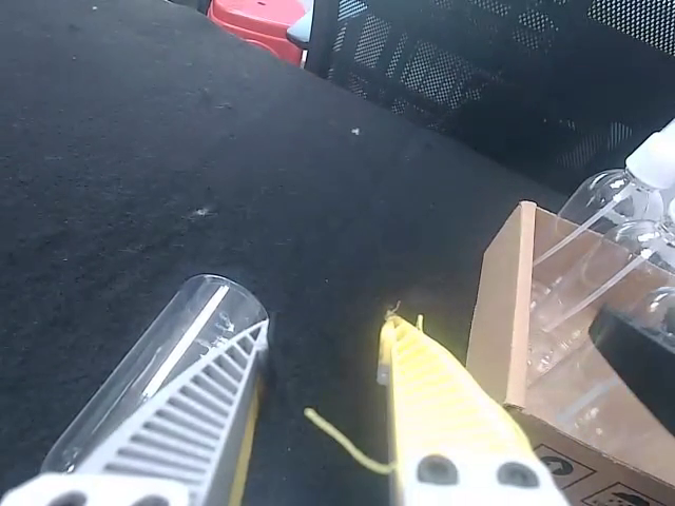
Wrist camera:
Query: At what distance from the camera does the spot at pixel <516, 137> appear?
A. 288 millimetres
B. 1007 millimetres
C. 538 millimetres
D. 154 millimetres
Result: C. 538 millimetres
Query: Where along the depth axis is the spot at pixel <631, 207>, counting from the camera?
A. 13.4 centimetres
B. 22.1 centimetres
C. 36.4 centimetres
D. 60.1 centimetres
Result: B. 22.1 centimetres
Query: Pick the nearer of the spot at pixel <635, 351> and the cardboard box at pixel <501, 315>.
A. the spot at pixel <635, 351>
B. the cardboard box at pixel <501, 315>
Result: A. the spot at pixel <635, 351>
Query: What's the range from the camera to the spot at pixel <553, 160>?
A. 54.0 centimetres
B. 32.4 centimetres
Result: A. 54.0 centimetres
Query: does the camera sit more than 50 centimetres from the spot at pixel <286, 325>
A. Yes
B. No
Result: B. No
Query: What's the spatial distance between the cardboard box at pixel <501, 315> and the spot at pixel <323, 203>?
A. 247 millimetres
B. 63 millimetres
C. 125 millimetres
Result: C. 125 millimetres
